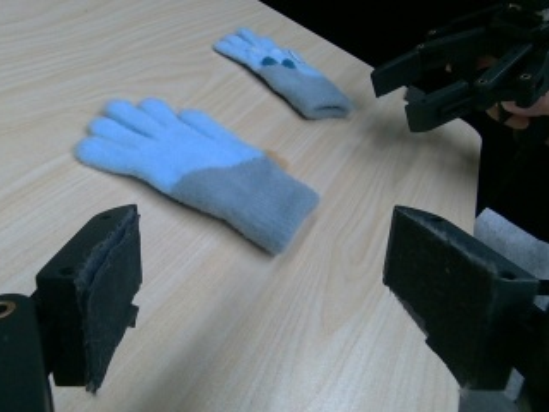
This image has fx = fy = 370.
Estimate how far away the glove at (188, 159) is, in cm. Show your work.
Real size ≈ 13.0 cm
Endpoints: (99, 117), (305, 215)
Size in pixels = √((305 - 99)² + (215 - 117)²) = 228 px
Depth = focal length · real size / size in pixels = 370 · 13.0 / 228 = 21.1 cm
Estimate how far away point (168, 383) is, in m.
0.14
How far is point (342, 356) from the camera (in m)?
0.17
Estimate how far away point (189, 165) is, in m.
0.20
